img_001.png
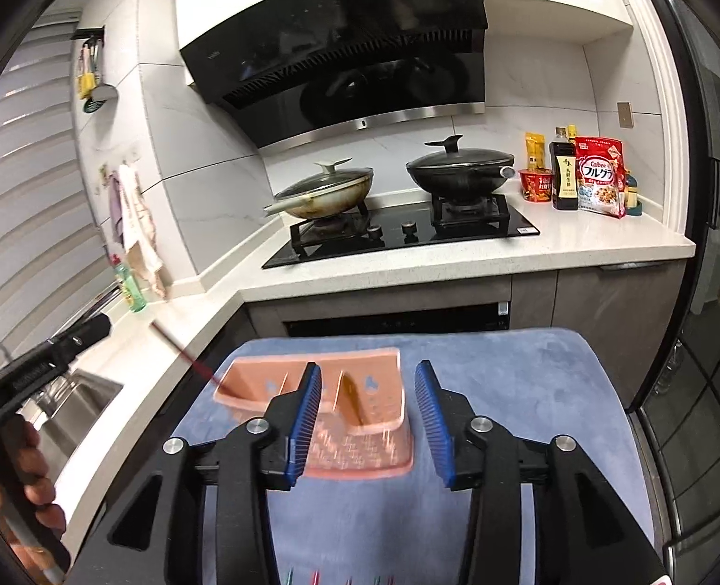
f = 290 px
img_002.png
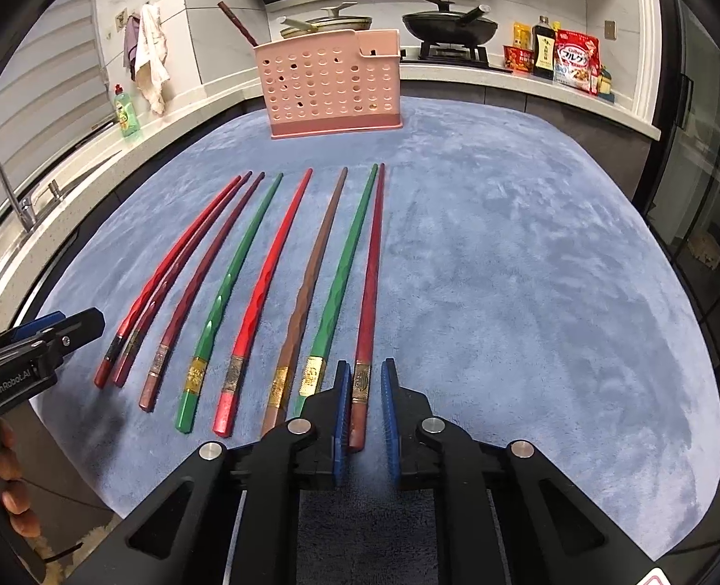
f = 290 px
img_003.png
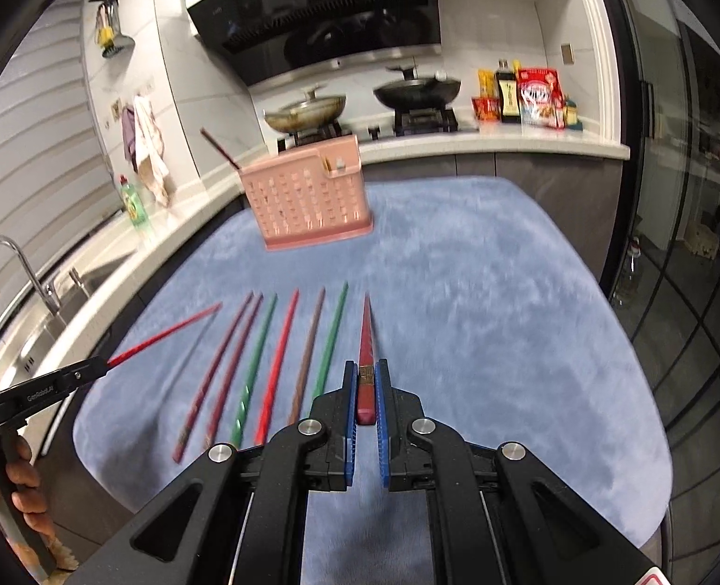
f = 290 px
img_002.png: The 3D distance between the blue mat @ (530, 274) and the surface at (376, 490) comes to 5.8in.
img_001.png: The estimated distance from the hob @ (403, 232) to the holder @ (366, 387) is 20.6in.
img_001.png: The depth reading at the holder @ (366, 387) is 11.5in.
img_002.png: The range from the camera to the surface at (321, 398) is 3.6in.
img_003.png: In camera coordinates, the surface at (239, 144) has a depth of 42.4in.
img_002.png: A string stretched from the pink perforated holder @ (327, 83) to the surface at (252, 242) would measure 9.8in.
